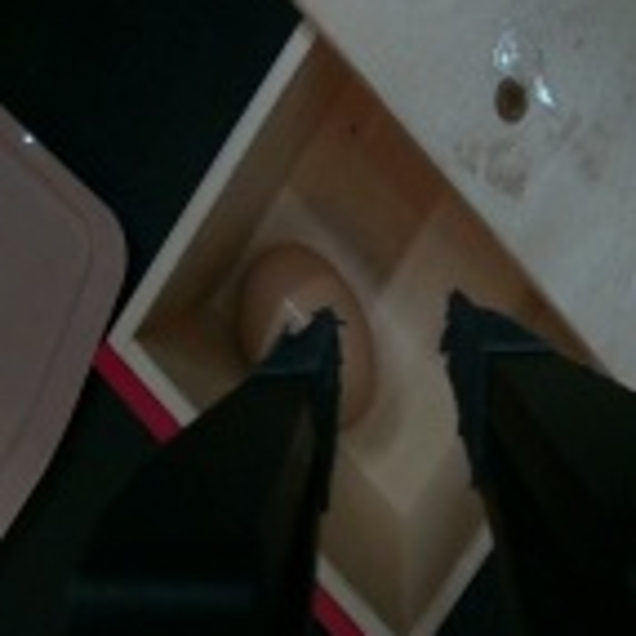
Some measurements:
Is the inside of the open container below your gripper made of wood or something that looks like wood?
Yes, it looks like wood.
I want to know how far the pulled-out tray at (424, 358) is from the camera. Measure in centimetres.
approx. 29.2 centimeters
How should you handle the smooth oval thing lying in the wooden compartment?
Close your fingers around it slowly and gently, because it looks like an egg and could crack.
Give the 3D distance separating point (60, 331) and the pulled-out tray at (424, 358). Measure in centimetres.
approx. 15.8 centimeters
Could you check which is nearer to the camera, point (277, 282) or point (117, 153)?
point (277, 282)
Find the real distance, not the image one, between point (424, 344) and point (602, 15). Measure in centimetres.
approx. 13.6 centimeters
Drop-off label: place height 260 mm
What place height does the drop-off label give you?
260 mm
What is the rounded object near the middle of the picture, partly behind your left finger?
It looks like a brown egg.
